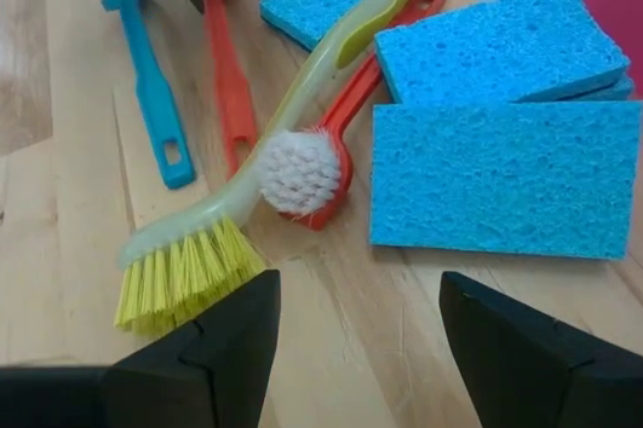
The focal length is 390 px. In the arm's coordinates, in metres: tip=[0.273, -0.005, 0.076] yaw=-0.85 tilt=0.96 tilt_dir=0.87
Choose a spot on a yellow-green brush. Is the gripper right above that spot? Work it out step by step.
Yellow-green brush: pixel (239, 218)
Going straight down, the gripper lands at: (382, 361)
Error right in the picture ≈ -0.059 m
Error up in the picture ≈ 0.056 m
Picture right, in the arm's axes = (cos(yaw), sin(yaw)) = (cos(-0.85), sin(-0.85)) = (0.660, -0.751)
Picture up, in the arm's axes = (-sin(yaw), cos(yaw)) = (0.751, 0.660)
Move = error right × picture right + error up × picture up = -0.059 × (0.660, -0.751) + 0.056 × (0.751, 0.660) = (0.003, 0.081) m
Target = tip + move = (0.273, -0.005) + (0.003, 0.081) = (0.276, 0.076) m
Length of the move = √(0.003² + 0.081²) = 0.081 m
Lined up (within 0.02 m)? 0.081 ≥ 0.02, so no
